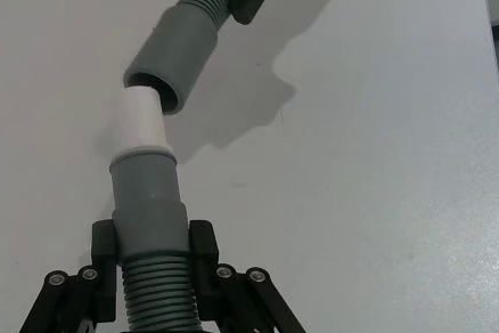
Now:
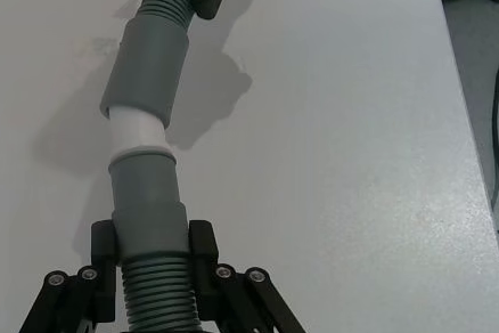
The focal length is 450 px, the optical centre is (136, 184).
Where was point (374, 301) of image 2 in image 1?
out of view
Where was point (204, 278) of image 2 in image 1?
on the gripper
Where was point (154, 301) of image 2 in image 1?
moved
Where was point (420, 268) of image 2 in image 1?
out of view
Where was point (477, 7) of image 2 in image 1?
out of view
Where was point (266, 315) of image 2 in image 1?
on the gripper
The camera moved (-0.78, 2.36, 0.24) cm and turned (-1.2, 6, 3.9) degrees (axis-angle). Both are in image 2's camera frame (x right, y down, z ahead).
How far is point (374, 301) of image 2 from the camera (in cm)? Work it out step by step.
Same point in image 1: out of view, so can't triangulate
Estimated depth: about 24.5 cm
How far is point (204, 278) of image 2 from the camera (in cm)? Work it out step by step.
Same point in image 1: it moves with the camera, so can't triangulate
Estimated depth: about 15.7 cm
